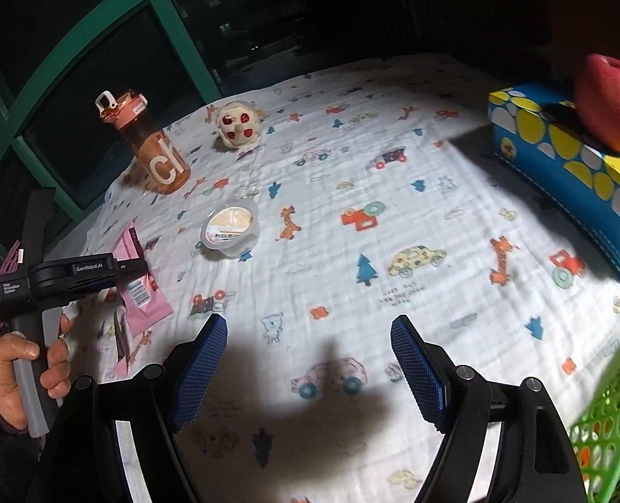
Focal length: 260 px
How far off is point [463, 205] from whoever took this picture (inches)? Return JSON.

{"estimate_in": 8.7}

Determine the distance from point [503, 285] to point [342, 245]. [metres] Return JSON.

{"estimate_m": 0.148}

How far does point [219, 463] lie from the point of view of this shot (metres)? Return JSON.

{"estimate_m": 0.146}

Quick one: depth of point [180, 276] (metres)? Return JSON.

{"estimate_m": 0.291}

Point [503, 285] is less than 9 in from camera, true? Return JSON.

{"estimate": true}

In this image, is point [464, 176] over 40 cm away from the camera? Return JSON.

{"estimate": false}

